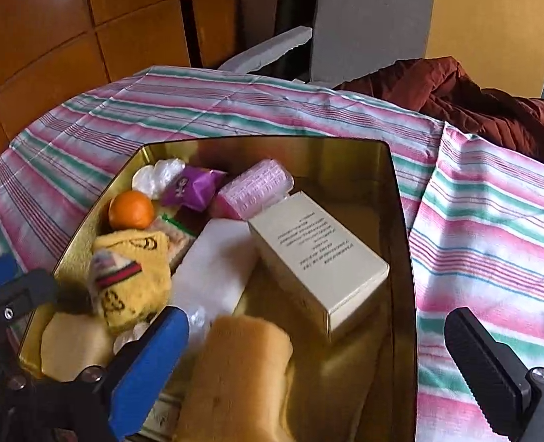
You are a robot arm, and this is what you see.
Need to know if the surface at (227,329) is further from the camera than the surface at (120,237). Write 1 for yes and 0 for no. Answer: 0
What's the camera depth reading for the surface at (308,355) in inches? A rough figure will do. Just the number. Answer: 8
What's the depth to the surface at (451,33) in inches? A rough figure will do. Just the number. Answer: 25
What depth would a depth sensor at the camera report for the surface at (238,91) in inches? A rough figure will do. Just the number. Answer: 20
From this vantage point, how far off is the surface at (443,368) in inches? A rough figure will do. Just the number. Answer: 7
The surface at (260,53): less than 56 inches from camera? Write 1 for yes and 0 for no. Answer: 1
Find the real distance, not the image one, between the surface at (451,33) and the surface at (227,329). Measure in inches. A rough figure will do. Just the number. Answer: 36
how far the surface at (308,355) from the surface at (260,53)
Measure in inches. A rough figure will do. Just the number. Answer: 29
